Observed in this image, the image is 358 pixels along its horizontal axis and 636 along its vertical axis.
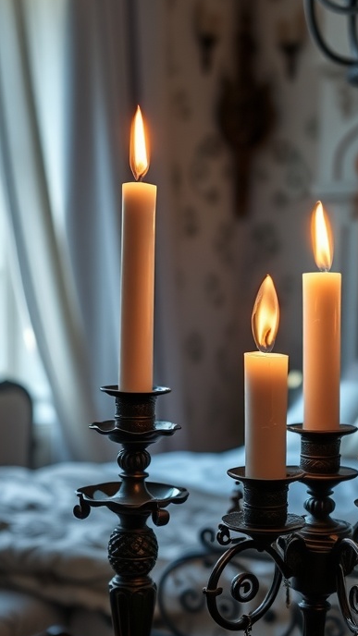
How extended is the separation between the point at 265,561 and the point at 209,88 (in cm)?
292

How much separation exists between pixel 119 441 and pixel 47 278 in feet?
8.64

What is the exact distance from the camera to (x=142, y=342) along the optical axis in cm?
101

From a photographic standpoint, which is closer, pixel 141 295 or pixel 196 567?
pixel 141 295

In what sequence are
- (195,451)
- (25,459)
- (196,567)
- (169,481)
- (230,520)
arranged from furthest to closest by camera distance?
(195,451) > (25,459) > (169,481) > (196,567) > (230,520)

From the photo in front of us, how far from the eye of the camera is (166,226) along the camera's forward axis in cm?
408

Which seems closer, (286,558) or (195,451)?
(286,558)

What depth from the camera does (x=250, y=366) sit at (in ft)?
2.77

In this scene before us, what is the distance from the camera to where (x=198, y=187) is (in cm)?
441

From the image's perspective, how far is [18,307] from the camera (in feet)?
12.4

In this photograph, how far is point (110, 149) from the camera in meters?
3.74

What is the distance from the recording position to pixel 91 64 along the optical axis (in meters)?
3.71

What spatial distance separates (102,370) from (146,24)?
4.50 ft

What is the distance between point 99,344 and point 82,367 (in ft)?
0.46

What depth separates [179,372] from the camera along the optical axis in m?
4.02

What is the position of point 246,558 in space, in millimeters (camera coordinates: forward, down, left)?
(1995, 499, -140)

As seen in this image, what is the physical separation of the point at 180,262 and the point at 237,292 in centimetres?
47

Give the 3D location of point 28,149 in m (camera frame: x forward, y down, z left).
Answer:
(3.55, -0.60, 0.54)

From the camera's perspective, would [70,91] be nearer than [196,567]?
No

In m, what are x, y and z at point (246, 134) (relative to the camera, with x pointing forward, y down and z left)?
(4.51, -0.84, -0.31)

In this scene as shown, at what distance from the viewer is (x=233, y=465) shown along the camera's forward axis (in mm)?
2916

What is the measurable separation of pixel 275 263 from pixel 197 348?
56 centimetres

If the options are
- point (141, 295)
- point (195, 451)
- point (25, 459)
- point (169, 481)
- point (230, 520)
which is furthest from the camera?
point (195, 451)
